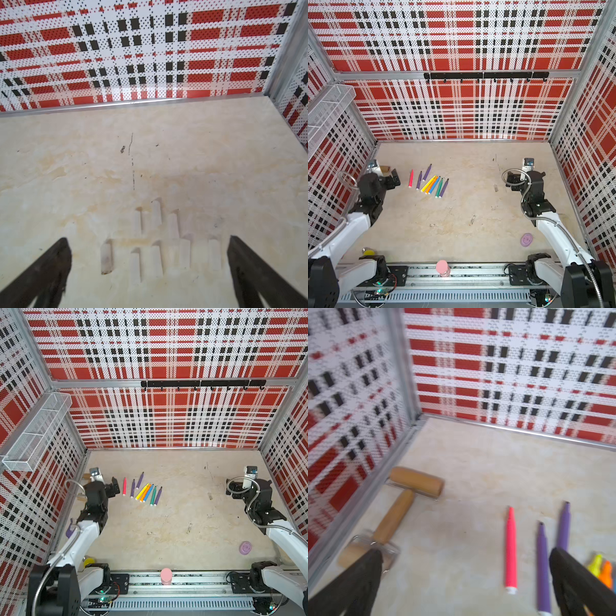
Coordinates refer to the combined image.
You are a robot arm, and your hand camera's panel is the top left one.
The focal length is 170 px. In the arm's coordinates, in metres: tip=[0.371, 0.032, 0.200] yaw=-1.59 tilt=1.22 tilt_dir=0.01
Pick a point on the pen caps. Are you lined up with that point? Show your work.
Pen caps: at (157, 248)
Where the gripper would land if it went straight down: (160, 295)
Error right in the picture ≈ -0.004 m
Error up in the picture ≈ 0.055 m
Picture right, in the arm's axes = (cos(yaw), sin(yaw)) = (cos(-1.59), sin(-1.59)) = (-0.019, -1.000)
Picture up, in the arm's axes = (-sin(yaw), cos(yaw)) = (1.000, -0.019)
Move = error right × picture right + error up × picture up = -0.004 × (-0.019, -1.000) + 0.055 × (1.000, -0.019) = (0.055, 0.003) m
New position = tip + move = (0.371, 0.032) + (0.055, 0.003) = (0.426, 0.035) m
Length of the move = √(0.055² + 0.003²) = 0.055 m
Lined up (within 0.02 m)? 0.055 ≥ 0.02, so no
